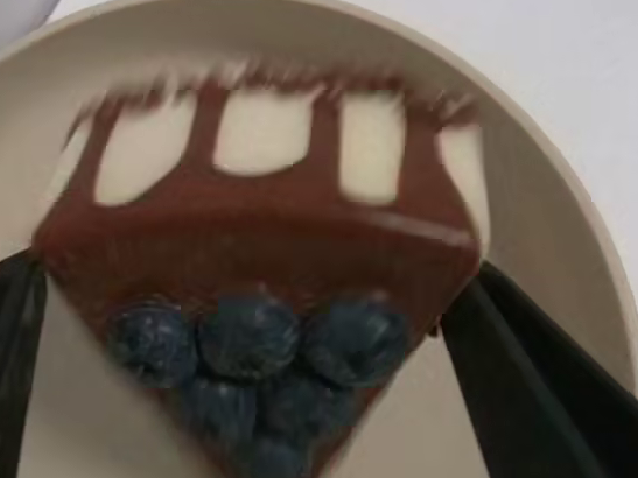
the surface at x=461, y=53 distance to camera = 23.2 centimeters.
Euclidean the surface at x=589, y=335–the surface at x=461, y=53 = 9.2 centimeters.
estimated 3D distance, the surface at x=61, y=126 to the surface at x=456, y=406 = 14.1 centimeters.
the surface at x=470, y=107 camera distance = 19.6 centimeters.
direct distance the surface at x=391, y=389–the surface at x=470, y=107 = 7.5 centimeters.
